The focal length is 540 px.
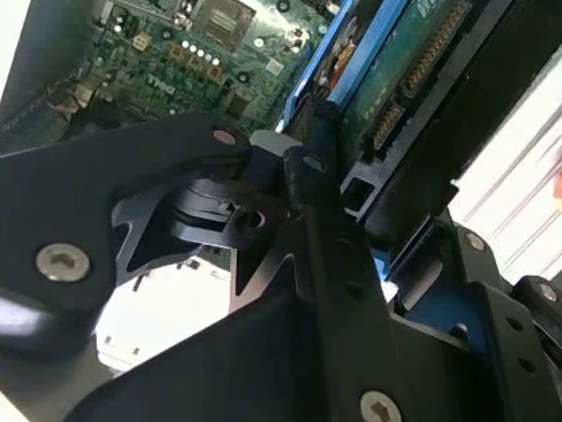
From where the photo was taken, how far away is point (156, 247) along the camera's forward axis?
0.106 metres

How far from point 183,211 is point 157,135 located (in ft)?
0.053

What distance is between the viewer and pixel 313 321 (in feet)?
0.242

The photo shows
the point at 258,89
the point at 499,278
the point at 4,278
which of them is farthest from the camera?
the point at 258,89

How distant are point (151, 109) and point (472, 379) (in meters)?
0.469

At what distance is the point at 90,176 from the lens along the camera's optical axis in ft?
0.279

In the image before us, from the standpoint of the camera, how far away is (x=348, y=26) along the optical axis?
17.7 cm

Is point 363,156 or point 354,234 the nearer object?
point 354,234

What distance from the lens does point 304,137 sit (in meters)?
0.140

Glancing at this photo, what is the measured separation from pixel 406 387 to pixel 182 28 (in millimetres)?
440

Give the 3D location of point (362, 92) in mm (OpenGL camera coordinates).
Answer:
(22, 32, -143)

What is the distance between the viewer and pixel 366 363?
69 millimetres

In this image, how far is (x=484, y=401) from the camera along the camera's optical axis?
3.12 inches

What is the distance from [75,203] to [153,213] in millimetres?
26

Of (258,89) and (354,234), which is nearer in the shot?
(354,234)

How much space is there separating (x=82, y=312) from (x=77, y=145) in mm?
34

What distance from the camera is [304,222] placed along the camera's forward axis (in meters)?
0.093

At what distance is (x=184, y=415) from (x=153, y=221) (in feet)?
0.165

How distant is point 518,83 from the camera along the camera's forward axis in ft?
0.362

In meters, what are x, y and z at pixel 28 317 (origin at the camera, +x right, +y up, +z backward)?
(-0.029, -0.012, -0.065)

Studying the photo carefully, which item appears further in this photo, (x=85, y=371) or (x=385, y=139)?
(x=385, y=139)

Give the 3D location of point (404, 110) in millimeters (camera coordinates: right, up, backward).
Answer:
(28, 23, -120)

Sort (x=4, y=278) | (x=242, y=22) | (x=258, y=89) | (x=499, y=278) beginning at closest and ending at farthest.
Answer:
1. (x=4, y=278)
2. (x=499, y=278)
3. (x=242, y=22)
4. (x=258, y=89)
